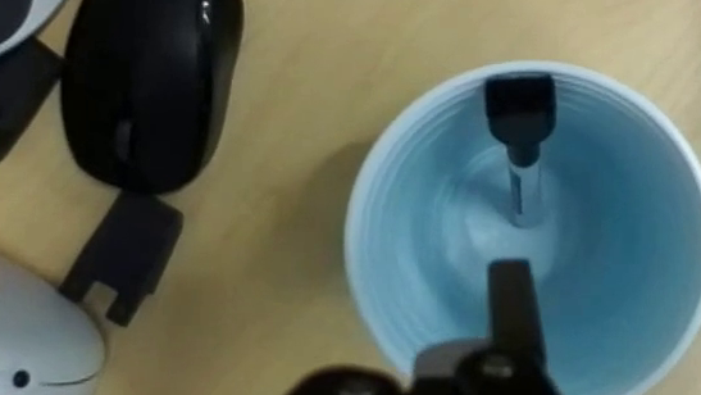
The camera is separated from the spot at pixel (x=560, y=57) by 35 centimetres.
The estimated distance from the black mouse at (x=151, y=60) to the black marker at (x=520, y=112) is 16 centimetres.
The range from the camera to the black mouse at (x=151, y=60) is 35 centimetres.
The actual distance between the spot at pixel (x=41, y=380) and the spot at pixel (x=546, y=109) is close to 19 centimetres.
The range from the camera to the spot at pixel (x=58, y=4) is 38 centimetres.
